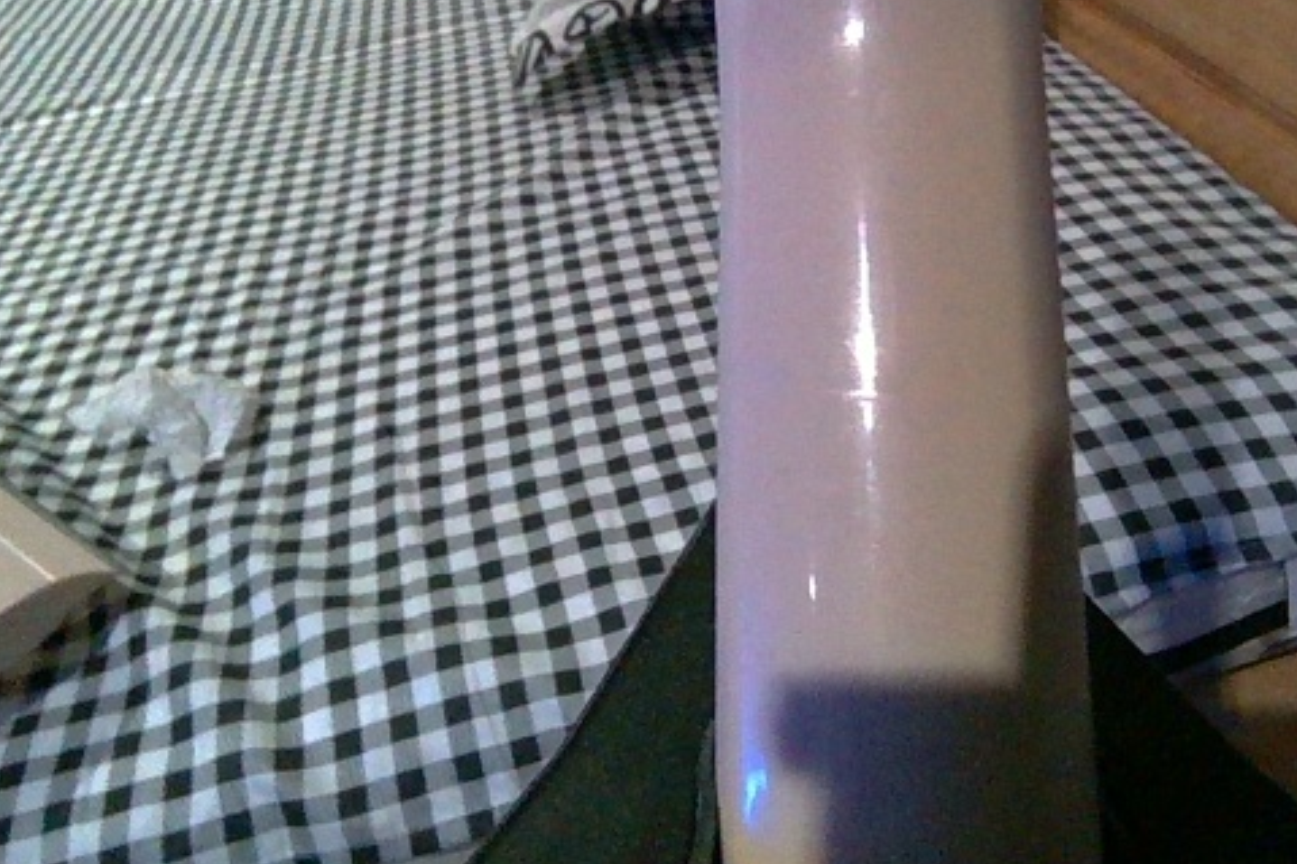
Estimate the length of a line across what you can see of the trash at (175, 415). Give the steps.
True size: about 6.3 cm
Edges: (112, 383), (230, 443)
Size in the image = sqrt((230 - 112)^2 + (443 - 383)^2) = 132 px
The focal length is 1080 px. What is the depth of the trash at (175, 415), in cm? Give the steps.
Depth = focal length * true size / size in the image = 1080 * 6.3 / 132 = 51.5 cm
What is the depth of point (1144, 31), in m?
0.705
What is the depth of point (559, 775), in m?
0.065
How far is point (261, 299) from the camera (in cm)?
65.1
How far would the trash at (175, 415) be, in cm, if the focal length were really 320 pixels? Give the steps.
Depth = focal length * true size / size in the image = 320 * 6.3 / 132 = 15.3 cm
